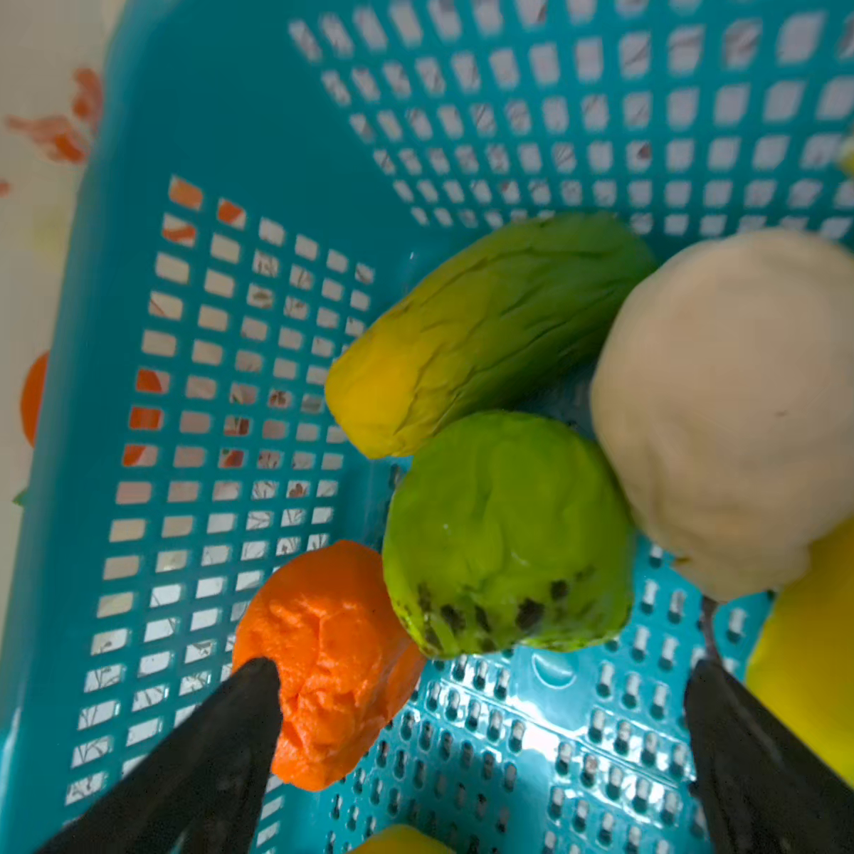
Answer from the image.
Input: Is the green-yellow long fruit at pixel (484, 333) over 3 centimetres wide? (yes/no)
Output: Yes.
Input: Compared with the green bumpy ball, is the green-yellow long fruit at pixel (484, 333) down or up in the picture?
Output: Up.
